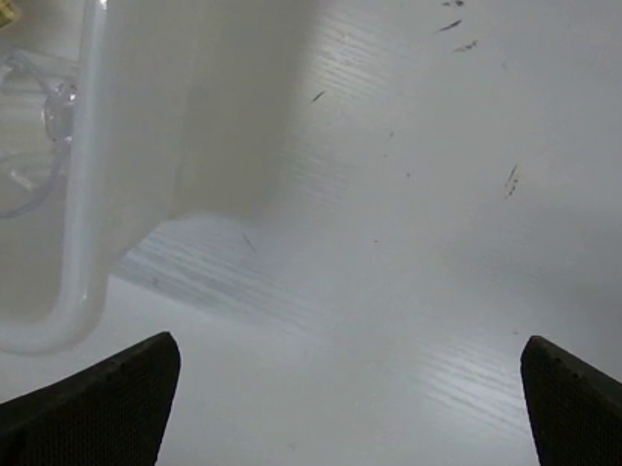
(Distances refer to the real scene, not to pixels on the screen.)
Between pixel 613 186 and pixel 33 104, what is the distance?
0.345 meters

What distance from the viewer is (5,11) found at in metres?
0.338

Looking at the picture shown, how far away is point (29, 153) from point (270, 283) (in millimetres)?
175

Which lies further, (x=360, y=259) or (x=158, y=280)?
(x=158, y=280)

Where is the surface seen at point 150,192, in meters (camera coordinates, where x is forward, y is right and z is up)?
(0.359, -0.093, 0.023)

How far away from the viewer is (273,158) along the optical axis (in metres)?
0.351

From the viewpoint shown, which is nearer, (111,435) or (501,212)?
(111,435)

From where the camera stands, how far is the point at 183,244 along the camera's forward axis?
0.379 meters

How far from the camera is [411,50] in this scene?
0.316 metres

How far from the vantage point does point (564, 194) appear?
30.9 cm

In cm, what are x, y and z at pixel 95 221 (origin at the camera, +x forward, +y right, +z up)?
(24.8, -8.7, 0.4)

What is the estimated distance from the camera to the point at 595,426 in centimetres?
9.2

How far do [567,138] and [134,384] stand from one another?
0.261 meters

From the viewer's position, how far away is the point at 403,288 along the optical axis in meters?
0.346

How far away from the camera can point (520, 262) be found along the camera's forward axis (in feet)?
1.060

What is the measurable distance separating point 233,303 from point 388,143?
0.141 m

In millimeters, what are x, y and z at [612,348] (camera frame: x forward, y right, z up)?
(318, 173, -66)

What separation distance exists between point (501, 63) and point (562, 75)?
0.032m

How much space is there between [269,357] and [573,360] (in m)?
0.284

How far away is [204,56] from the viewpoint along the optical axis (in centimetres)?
34.6

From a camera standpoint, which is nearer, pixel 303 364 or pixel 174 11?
pixel 174 11

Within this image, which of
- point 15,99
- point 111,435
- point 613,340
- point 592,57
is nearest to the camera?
point 111,435

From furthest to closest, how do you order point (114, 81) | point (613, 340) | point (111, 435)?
point (613, 340) → point (114, 81) → point (111, 435)
